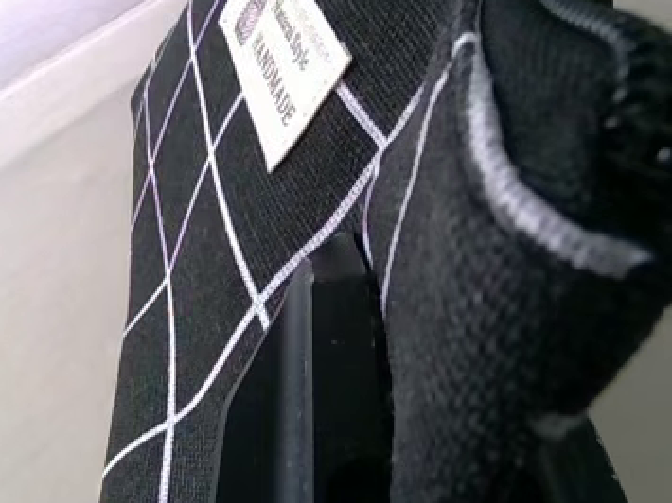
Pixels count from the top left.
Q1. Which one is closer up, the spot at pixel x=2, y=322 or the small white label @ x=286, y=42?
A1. the small white label @ x=286, y=42

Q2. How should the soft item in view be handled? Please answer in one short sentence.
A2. Grip a fold of the material gently but securely, and avoid snagging or pulling its weave.

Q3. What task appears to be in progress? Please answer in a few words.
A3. Handling a fabric item.

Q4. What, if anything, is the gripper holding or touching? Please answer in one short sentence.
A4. The gripper appears to be touching black fabric patterned with white lines.

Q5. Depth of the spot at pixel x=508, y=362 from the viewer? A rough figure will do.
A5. ~6 centimeters

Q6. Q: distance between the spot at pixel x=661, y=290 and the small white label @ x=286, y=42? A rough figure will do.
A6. ~10 centimeters

